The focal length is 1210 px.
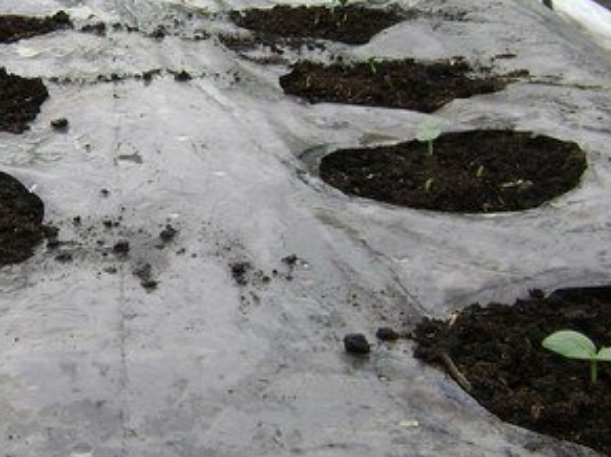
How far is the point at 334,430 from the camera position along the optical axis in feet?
4.24

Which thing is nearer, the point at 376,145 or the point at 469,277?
the point at 469,277

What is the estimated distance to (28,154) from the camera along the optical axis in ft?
6.72

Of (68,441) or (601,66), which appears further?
(601,66)

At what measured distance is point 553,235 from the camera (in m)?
1.81

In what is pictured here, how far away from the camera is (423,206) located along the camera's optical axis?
191cm

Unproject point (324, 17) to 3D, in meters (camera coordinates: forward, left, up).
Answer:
(2.99, -0.05, 0.52)

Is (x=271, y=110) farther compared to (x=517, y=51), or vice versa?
(x=517, y=51)

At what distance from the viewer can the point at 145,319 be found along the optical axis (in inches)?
58.5

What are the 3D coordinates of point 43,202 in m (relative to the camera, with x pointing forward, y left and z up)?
(1.85, 0.41, 0.04)

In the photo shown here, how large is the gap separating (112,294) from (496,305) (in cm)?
51

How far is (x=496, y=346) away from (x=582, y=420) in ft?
0.53

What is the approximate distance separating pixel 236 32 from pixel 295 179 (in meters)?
1.00

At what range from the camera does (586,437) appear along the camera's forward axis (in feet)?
4.42

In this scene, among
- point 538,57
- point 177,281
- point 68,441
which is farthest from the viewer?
point 538,57

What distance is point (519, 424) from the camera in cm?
136

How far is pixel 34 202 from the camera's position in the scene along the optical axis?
1.86 m

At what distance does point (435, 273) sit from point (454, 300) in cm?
6

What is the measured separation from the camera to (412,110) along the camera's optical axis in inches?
92.7

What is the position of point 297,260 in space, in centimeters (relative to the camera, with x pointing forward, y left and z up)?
(167, 1, -4)

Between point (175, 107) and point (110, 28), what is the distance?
74cm

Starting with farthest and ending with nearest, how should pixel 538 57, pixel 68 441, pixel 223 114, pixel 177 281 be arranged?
pixel 538 57, pixel 223 114, pixel 177 281, pixel 68 441

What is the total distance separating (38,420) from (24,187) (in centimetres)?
70
